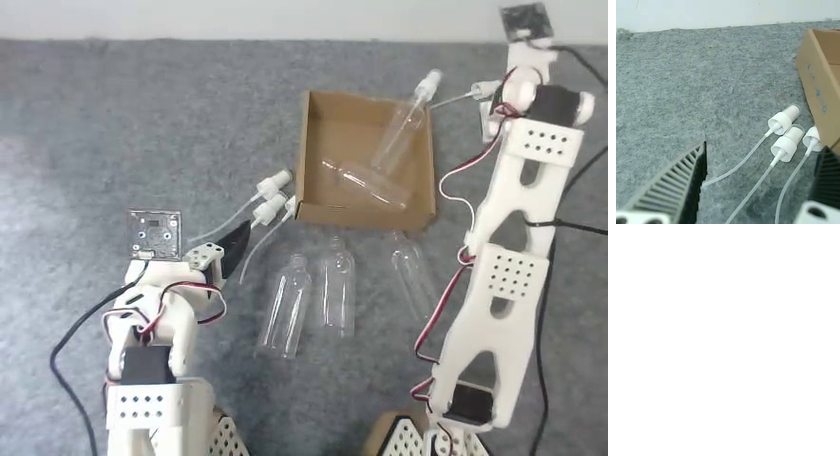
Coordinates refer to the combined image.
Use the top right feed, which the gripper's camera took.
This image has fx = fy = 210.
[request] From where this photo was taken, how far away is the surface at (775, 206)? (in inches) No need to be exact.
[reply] 7 in from the camera.
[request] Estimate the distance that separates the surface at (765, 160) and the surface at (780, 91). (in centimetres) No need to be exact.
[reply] They're about 10 cm apart.
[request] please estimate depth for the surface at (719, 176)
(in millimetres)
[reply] The surface at (719, 176) sits about 197 mm away.
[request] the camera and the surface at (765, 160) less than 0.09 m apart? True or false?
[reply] false
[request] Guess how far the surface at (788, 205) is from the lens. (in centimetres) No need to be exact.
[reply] The depth is 18 cm.
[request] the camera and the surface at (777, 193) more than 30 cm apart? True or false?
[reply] false
